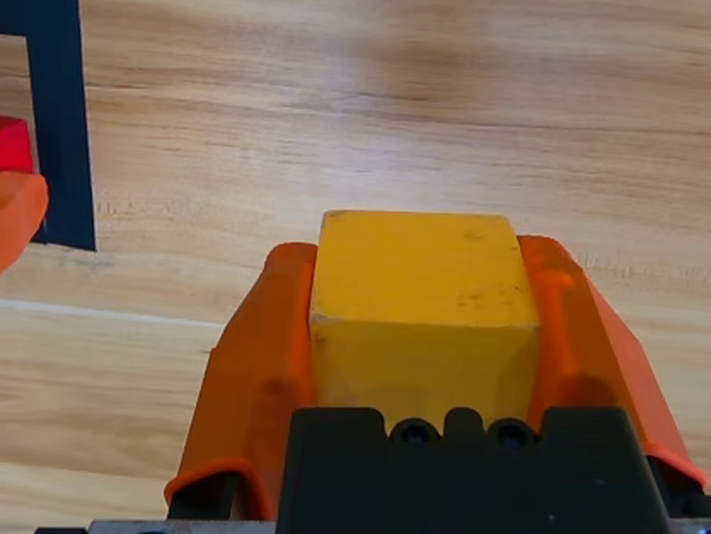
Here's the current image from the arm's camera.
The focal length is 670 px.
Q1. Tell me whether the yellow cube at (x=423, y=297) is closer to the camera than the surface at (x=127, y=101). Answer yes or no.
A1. yes

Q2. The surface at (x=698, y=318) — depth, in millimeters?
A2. 265

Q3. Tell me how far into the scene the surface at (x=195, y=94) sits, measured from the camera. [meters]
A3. 0.241

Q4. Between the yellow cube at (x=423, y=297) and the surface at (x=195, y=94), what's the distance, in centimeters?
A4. 15.5

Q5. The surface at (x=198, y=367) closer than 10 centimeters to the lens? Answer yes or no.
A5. no

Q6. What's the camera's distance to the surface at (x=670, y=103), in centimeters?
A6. 22.7

